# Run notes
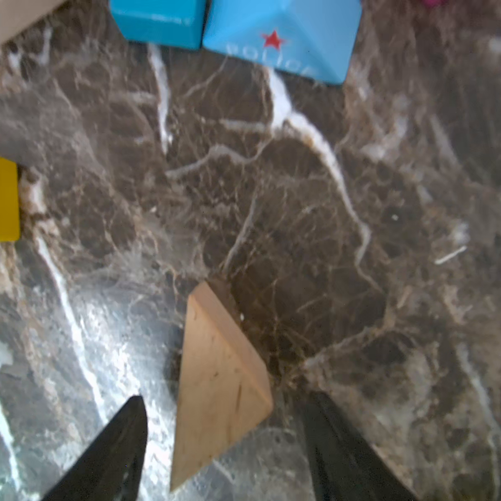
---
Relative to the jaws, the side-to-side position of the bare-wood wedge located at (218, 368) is 0.3cm left.
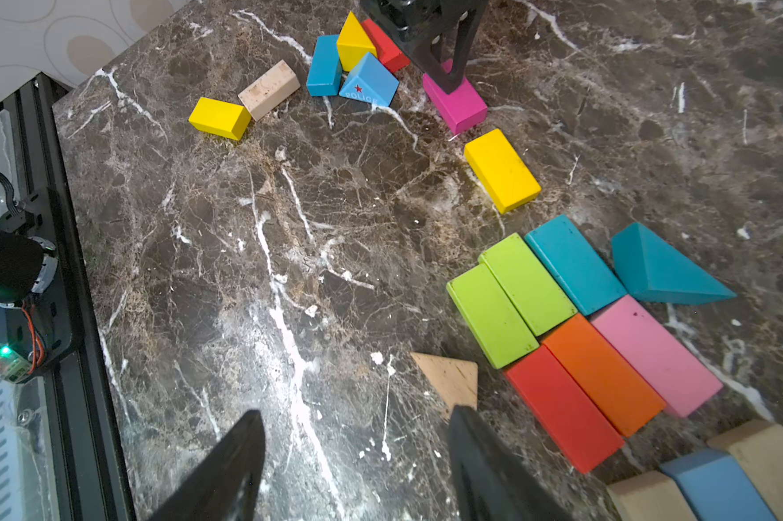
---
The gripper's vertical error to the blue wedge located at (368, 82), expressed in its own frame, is 9.7cm up.
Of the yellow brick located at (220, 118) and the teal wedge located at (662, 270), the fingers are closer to the teal wedge.
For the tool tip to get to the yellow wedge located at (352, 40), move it 0.9cm left, 13.0cm up and 26.8cm forward.
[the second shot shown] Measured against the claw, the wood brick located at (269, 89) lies left.
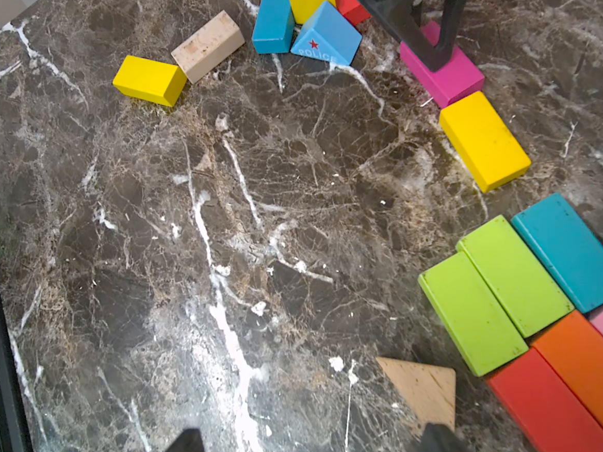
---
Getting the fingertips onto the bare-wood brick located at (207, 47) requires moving 9.4cm left, 9.7cm up and 27.4cm forward.
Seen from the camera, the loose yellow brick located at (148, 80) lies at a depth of 30.2cm.
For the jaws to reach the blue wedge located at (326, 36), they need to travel 0.7cm right, 10.3cm up and 24.2cm forward.
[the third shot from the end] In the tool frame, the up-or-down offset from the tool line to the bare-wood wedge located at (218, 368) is 2.2cm up.
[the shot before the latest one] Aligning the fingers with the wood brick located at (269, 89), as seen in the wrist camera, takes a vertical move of 9.2cm up.
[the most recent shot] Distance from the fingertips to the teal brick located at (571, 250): 17.9cm.
